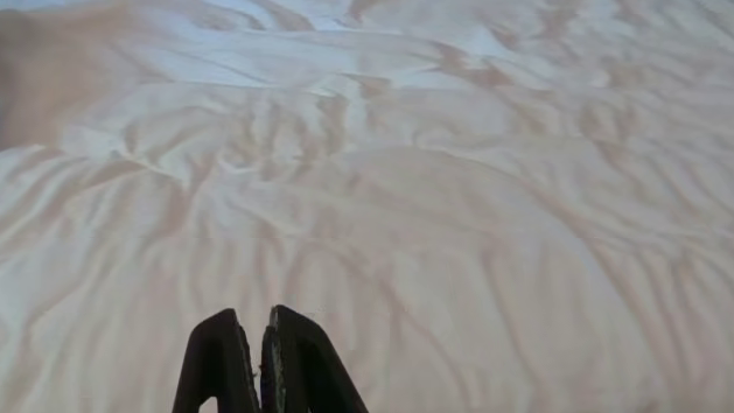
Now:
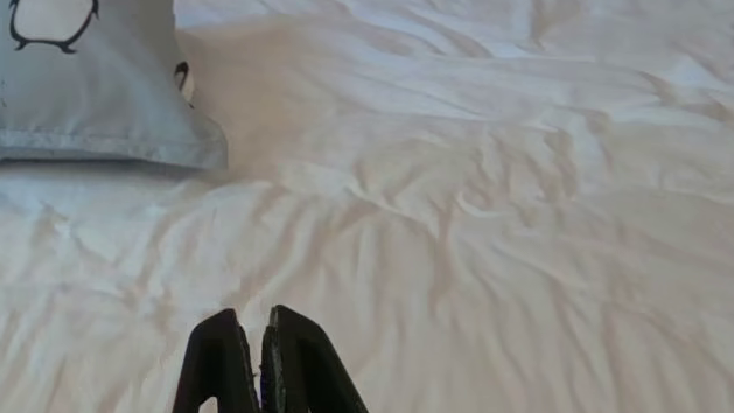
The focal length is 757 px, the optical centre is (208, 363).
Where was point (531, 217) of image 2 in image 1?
[275, 172]
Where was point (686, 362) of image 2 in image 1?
[362, 295]
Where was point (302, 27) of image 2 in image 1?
[139, 7]
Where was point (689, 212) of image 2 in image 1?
[423, 166]
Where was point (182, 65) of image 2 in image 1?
out of view
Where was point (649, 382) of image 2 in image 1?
[320, 312]
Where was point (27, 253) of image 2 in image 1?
out of view
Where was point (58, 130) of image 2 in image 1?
out of view
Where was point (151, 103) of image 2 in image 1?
out of view
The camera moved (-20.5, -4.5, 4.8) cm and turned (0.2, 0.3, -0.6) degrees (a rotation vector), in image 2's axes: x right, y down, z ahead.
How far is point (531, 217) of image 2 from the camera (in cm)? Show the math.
Match in image 1: (275, 172)
Lens distortion: small
With the camera's turn undone = (275, 172) rotated by (-0.2, -0.3, 0.6) degrees = (273, 176)
Shift in x = 273 - 531 = -258 px
Pixels from centre = 273 - 208 = 65 px
Depth = (focal length · move right - pixels from centre · move ahead) / shift = (757 · (-20.5) - 65 · 4.8) / (-258) = (-15518.5 - 312) / (-258) = -15830.5 / (-258) = 61.4 cm
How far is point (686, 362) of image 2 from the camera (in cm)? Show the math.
Match in image 1: (362, 295)
Lens distortion: small
With the camera's turn undone = (362, 295) rotated by (-0.2, -0.3, 0.6) degrees = (359, 299)
Shift in x = 359 - 686 = -327 px
Pixels from centre = 359 - 208 = 151 px
Depth = (focal length · move right - pixels from centre · move ahead) / shift = (757 · (-20.5) - 151 · 4.8) / (-327) = (-15518.5 - 724.8) / (-327) = -16243.3 / (-327) = 49.7 cm
